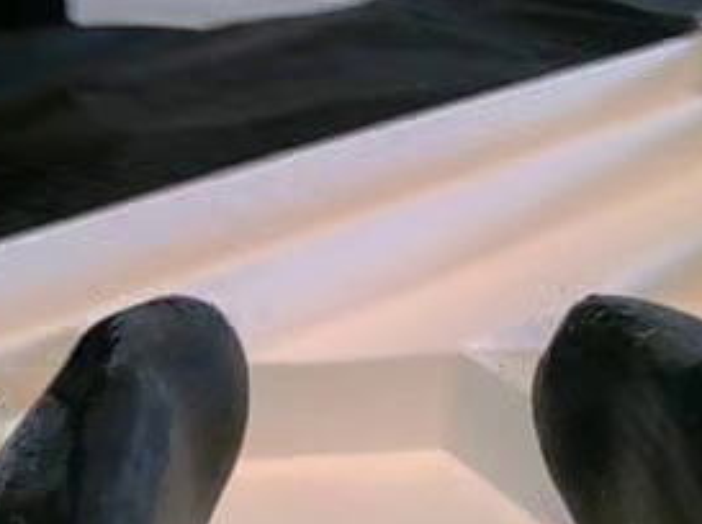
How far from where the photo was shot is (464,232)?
35.3 cm

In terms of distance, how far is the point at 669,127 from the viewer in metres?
0.418

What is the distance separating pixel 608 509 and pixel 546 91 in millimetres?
324

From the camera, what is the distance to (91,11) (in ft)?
2.124

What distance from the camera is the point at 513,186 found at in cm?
36.9

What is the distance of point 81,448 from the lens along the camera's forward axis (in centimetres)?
7.0

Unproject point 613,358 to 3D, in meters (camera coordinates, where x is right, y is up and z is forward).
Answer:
(0.022, -0.008, 0.088)

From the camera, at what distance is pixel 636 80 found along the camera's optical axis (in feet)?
1.411

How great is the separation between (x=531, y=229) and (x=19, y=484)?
313 mm

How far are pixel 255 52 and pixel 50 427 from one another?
0.557 meters

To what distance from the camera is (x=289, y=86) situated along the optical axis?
580mm

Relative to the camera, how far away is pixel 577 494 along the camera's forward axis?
0.319 feet

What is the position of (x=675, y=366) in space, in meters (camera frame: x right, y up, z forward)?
(0.024, -0.008, 0.079)

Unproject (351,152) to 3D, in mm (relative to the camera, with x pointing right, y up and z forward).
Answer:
(0, 36, 345)

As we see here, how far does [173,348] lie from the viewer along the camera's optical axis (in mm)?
86
